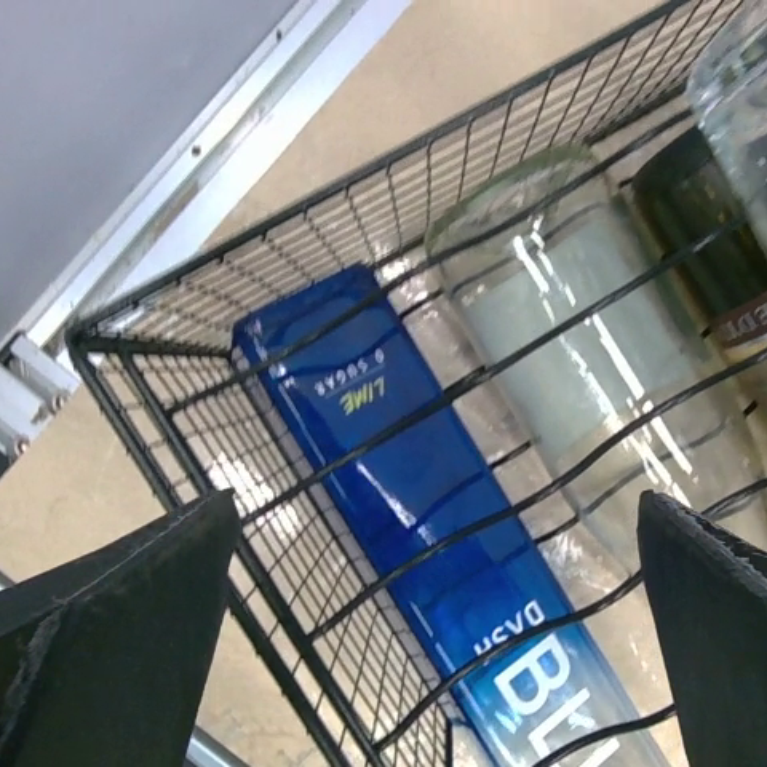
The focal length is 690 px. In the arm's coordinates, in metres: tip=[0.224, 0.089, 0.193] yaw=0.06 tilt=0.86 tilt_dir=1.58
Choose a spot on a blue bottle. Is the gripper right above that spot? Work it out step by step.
Blue bottle: at (419, 488)
Where the gripper would land: (431, 457)
Gap right in the image ≈ -0.005 m
Gap up in the image ≈ -0.011 m
Image right, in the arm's axes = (cos(yaw), sin(yaw)) = (cos(0.06), sin(0.06)) = (0.998, 0.060)
Image up, in the arm's axes = (-sin(yaw), cos(yaw)) = (-0.060, 0.998)
Move = gap right × image right + gap up × image up = -0.005 × (0.998, 0.060) + (-0.011) × (-0.060, 0.998) = (-0.004, -0.011) m
Goal = tip + move = (0.224, 0.089) + (-0.004, -0.011) = (0.220, 0.078) m
Length of the move = √((-0.004)² + (-0.011)²) = 0.012 m
Lined up (within 0.02 m)? 0.012 < 0.02, so yes
